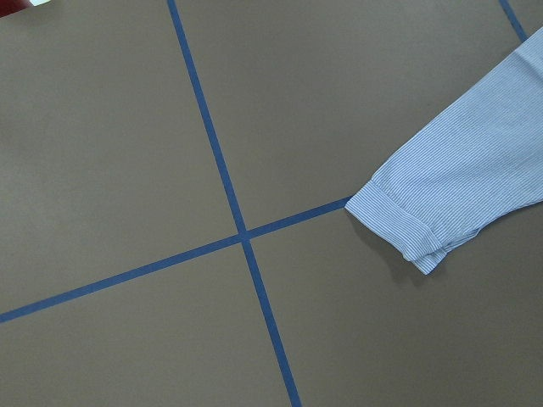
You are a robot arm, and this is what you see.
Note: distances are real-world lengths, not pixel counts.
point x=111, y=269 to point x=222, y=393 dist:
18 cm
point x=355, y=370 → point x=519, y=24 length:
46 cm
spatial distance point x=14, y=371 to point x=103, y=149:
27 cm
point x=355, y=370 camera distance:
41 cm
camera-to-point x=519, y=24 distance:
49 cm
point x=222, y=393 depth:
41 cm
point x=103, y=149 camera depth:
48 cm
